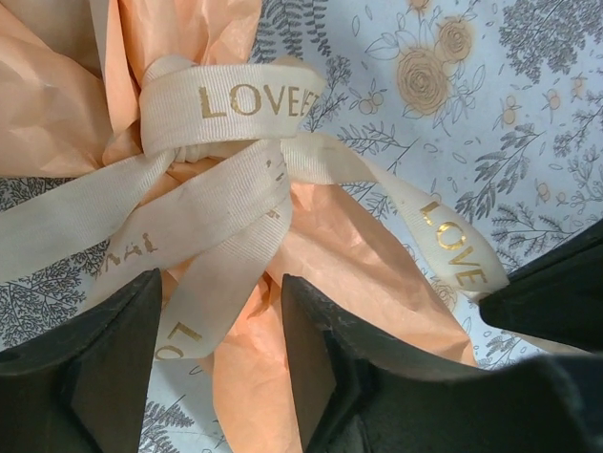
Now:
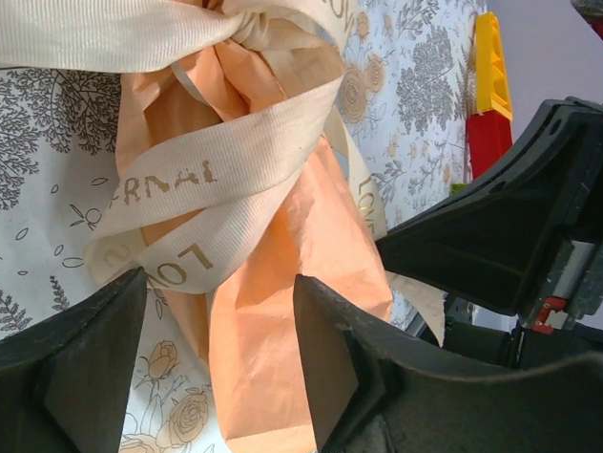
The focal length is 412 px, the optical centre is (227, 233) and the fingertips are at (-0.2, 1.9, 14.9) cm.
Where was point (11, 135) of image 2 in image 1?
[59, 278]
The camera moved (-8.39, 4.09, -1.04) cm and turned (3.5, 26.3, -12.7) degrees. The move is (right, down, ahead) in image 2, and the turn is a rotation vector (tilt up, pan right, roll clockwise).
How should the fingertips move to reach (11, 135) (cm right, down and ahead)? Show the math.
In image 1: (59, 278)
Lens distortion: small
Corrected for the turn = (59, 278) rotated by (-3.5, -26.3, 12.7) degrees = (-253, 246)
Parallax in x = -253 - 11 = -264 px
Pixels from centre = -253 - 227 = -480 px
Depth = (focal length * move right - pixels from centre * move ahead) / parallax = (412 * (-8.39) - (-480) * (-1.04)) / (-264) = (-3456.68 - 499.2) / (-264) = -3955.88 / (-264) = 15.0 cm
Right of the camera = (x - centre x) * depth / focal length = (11 - 227) * 15.0 / 412 = -7.9 cm
Down from the camera = (y - centre y) * depth / focal length = (135 - 233) * 15.0 / 412 = -3.6 cm
Offset = (right, down, depth) - fingertips = (-7.9, -3.6, 15.0) - (-0.2, 1.9, 14.9) = (-7.7, -5.5, 0.1) cm
Would closing now pinch that exact spot? no
